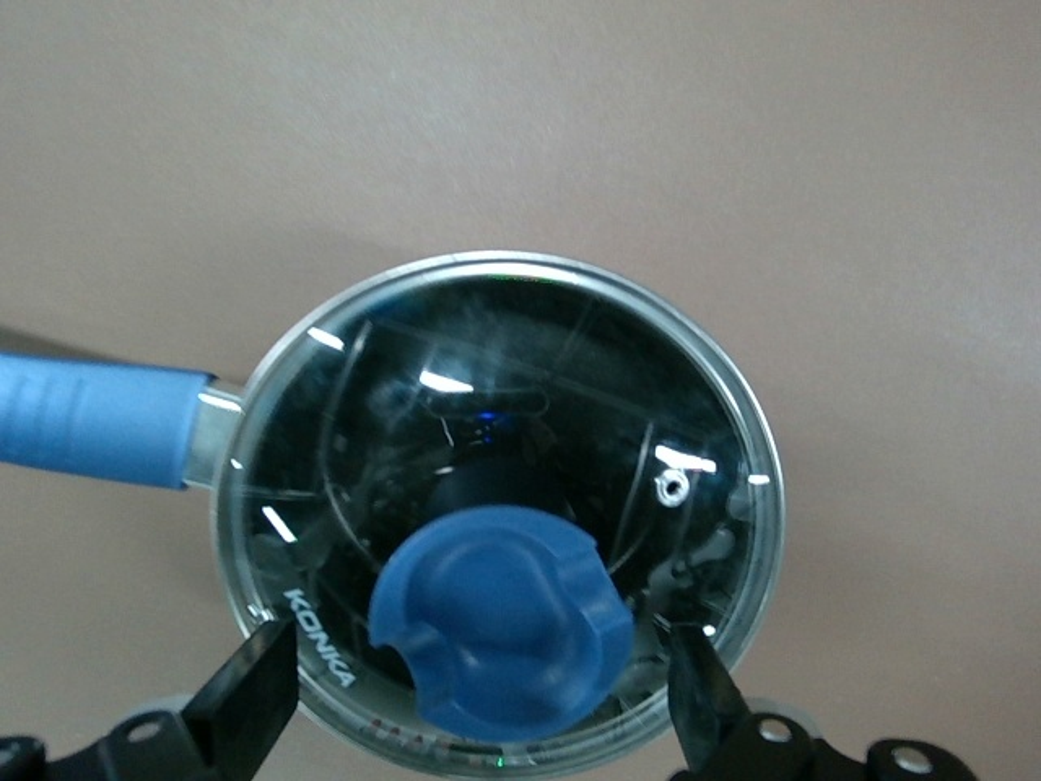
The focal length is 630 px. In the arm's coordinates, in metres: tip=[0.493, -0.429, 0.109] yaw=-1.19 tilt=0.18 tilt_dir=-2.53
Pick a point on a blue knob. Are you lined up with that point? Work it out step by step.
Blue knob: pixel (500, 619)
Going straight down, the gripper lands at: (486, 636)
Error right in the image ≈ 0.004 m
Error up in the image ≈ 0.015 m
Image right, in the arm's axes = (cos(yaw), sin(yaw)) = (cos(-1.19), sin(-1.19)) = (0.372, -0.928)
Image up, in the arm's axes = (-sin(yaw), cos(yaw)) = (0.928, 0.372)
Move = error right · image right + error up · image up = 0.004 · (0.372, -0.928) + 0.015 · (0.928, 0.372) = (0.015, 0.002) m
New position = tip + move = (0.493, -0.429) + (0.015, 0.002) = (0.508, -0.427) m
Distance to move = √(0.015² + 0.002²) = 0.015 m
Lined up (within 0.02 m)? 0.015 < 0.02, so yes
